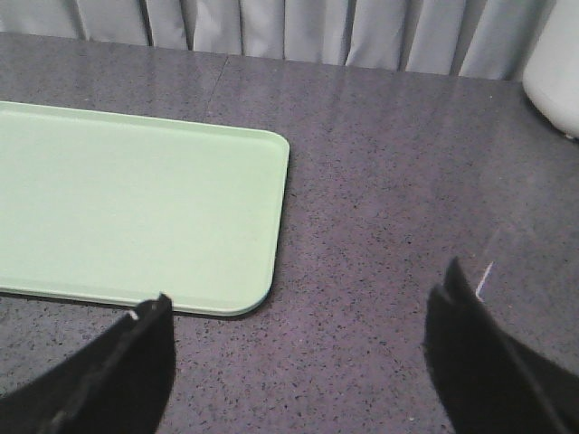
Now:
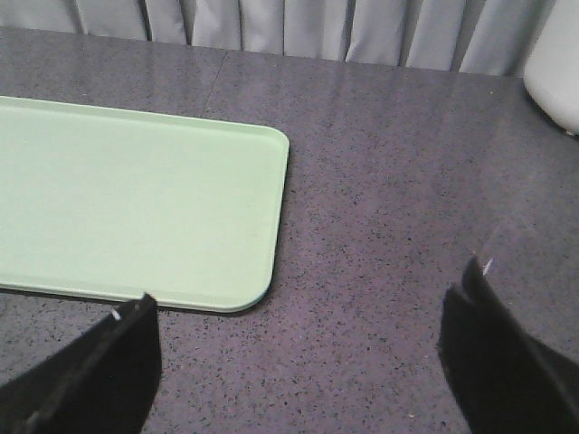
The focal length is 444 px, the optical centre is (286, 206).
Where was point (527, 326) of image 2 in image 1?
[527, 330]
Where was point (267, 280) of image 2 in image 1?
[267, 284]
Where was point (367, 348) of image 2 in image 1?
[367, 352]
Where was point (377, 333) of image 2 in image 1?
[377, 336]
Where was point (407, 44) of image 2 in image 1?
[407, 49]
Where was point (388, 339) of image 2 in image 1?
[388, 342]
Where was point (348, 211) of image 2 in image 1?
[348, 214]
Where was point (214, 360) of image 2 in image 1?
[215, 363]
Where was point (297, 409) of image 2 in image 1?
[297, 412]
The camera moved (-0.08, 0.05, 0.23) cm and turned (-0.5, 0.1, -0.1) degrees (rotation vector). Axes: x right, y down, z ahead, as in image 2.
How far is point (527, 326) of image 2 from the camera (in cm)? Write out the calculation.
In image 1: (527, 330)
Lens distortion: small
Without the rotation = (527, 330) rotated by (0.5, -0.1, 0.1) degrees = (525, 326)
Disparity in x = 525 - 527 = -2 px, too small to triangulate
Estimated depth: about 35.2 cm
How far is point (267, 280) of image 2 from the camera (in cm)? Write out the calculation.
In image 1: (267, 284)
Lens distortion: small
Without the rotation = (267, 284) rotated by (0.5, -0.1, 0.1) degrees = (266, 280)
Disparity in x = 266 - 267 = -1 px, too small to triangulate
Estimated depth: about 35.6 cm
